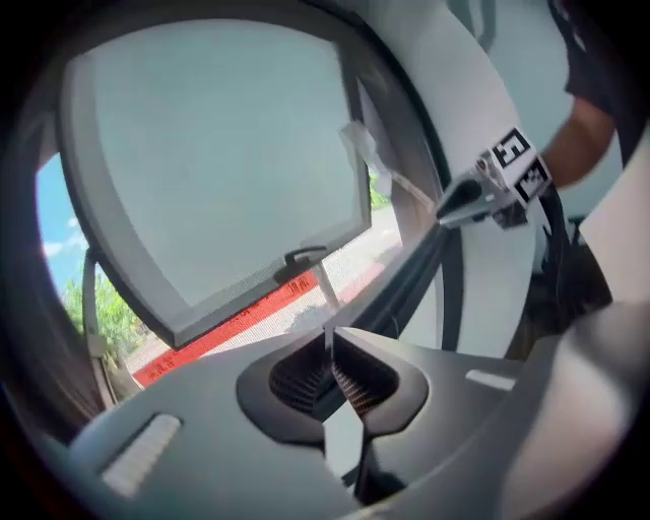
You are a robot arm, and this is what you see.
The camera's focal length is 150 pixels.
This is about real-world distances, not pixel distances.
The direct distance between the spot at (242, 241) and the spot at (208, 191) works out to one hundred thirty-six millimetres.
The distance of the spot at (187, 213) from the spot at (333, 214) is about four hundred twenty millimetres.
In this photo, of the spot at (242, 241) and the spot at (208, 191), the more distant one is the spot at (242, 241).
Comparing the spot at (421, 267) and the spot at (333, 214), the smaller distance from the camera belongs to the spot at (421, 267).
The picture puts the spot at (338, 243) at a depth of five hundred fifty-six millimetres.
